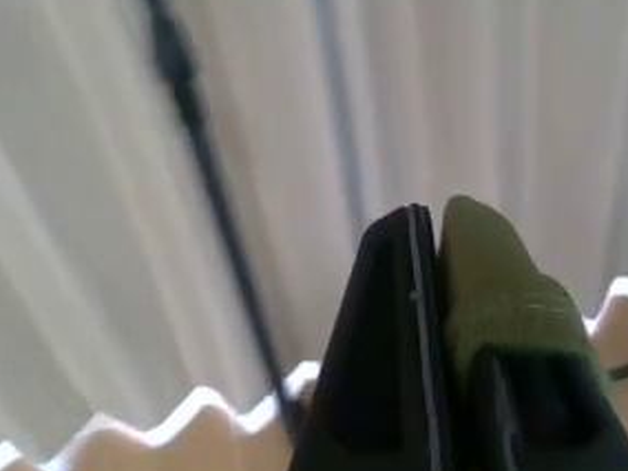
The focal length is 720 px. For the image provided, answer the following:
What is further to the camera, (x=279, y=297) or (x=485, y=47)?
(x=279, y=297)

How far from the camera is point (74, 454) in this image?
1.337m

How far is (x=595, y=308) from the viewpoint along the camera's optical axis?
129.4 cm

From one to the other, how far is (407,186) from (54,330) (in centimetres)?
59.4

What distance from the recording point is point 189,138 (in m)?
0.648

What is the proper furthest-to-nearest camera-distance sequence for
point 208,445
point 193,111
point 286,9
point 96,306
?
point 208,445 → point 96,306 → point 286,9 → point 193,111

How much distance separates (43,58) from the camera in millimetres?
851

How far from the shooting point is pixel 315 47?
2.773ft

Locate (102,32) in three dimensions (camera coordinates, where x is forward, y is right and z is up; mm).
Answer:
(806, -221, 217)

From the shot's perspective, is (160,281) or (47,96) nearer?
(47,96)

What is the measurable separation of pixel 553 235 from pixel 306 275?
1.363ft

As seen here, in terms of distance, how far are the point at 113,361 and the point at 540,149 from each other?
0.743m

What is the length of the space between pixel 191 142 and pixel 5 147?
335 millimetres

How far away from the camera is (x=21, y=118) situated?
86.8 cm

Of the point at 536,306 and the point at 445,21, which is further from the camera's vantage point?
the point at 445,21

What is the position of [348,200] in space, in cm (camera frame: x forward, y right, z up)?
(101.1, 5.1, 5.0)

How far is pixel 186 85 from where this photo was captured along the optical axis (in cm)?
60.7

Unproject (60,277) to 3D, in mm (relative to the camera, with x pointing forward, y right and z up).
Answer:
(1040, -345, -58)

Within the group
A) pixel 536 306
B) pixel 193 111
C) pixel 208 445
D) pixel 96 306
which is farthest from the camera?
pixel 208 445

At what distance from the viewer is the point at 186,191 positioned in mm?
981

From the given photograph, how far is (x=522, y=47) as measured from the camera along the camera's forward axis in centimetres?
93.4

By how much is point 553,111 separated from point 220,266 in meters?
0.533

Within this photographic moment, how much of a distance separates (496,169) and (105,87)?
54.0 centimetres
